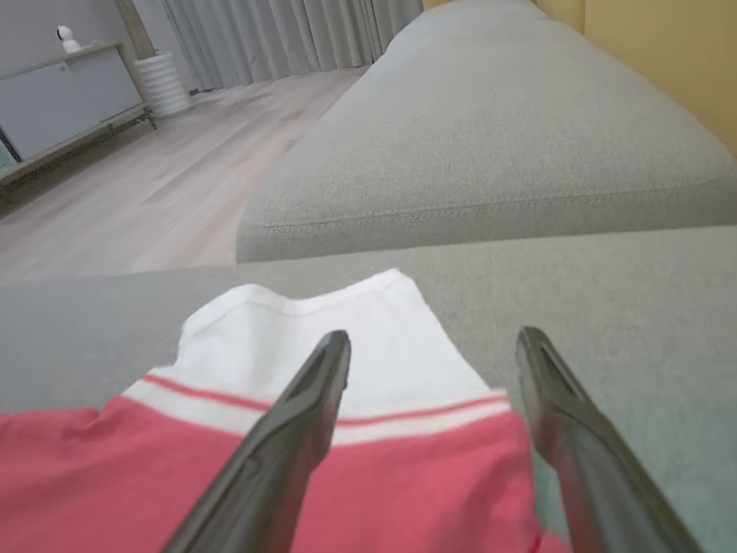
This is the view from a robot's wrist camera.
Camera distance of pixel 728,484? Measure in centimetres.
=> about 10.6 centimetres
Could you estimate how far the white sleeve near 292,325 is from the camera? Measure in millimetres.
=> about 216 millimetres
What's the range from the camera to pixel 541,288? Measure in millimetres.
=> about 209 millimetres
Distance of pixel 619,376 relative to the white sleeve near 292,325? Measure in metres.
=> about 0.152 metres
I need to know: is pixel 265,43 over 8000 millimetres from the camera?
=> no
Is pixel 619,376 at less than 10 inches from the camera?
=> yes
